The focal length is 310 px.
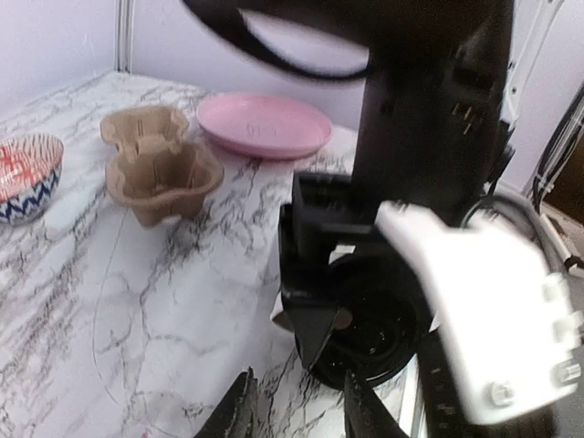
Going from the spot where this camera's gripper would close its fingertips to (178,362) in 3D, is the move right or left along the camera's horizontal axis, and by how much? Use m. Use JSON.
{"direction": "left", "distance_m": 0.079}

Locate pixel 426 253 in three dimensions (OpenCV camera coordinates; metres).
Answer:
(0.034, 0.007, 0.076)

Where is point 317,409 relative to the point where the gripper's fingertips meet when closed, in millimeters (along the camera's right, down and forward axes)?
(11, 64, 80)

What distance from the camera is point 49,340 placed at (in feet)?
0.512

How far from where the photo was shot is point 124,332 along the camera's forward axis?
0.181 m

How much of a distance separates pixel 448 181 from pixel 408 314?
0.090 m

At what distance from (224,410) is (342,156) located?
40.4 centimetres

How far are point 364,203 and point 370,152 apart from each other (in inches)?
0.77

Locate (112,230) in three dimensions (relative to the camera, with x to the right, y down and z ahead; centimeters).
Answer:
(-16.7, 0.5, 24.4)

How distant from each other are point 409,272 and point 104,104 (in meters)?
0.549

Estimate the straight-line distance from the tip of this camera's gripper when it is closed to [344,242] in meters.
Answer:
0.050

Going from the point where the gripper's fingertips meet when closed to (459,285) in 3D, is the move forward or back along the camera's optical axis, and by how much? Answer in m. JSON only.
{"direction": "back", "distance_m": 0.026}

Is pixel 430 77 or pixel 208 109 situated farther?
pixel 208 109

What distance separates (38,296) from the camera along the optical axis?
176mm

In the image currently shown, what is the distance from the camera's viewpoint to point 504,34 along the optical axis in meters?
0.074

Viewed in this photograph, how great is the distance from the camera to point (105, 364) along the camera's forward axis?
0.524 feet

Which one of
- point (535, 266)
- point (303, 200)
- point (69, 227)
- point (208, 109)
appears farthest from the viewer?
point (208, 109)

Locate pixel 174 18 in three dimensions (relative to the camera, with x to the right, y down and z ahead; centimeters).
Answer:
(-27.7, -46.4, 54.9)

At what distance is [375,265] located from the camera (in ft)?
0.352

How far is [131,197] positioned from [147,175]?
0.047 m

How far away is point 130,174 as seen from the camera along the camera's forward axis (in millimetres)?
266

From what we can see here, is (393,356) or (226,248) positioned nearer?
(393,356)

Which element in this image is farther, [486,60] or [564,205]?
[564,205]

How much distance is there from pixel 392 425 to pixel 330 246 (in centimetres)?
6.0

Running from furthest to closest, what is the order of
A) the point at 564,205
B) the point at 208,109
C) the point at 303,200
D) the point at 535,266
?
1. the point at 564,205
2. the point at 208,109
3. the point at 303,200
4. the point at 535,266

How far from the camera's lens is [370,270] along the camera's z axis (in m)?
0.108

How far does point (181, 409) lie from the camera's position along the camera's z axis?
0.507ft
